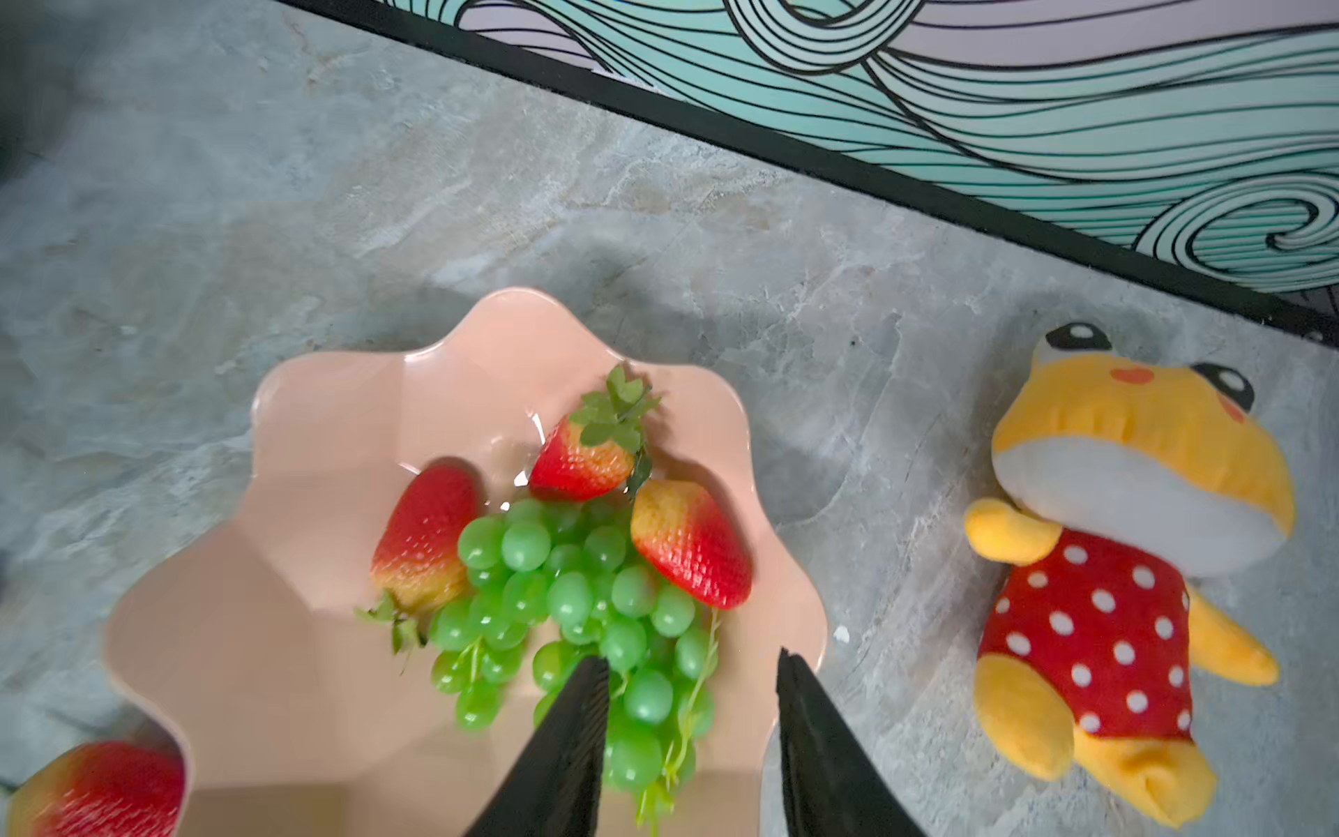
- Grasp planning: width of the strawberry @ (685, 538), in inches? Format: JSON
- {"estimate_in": 1.3}
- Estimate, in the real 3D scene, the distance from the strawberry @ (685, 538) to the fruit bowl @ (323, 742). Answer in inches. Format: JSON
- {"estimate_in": 6.7}
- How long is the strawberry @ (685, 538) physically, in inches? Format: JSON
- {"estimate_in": 2.4}
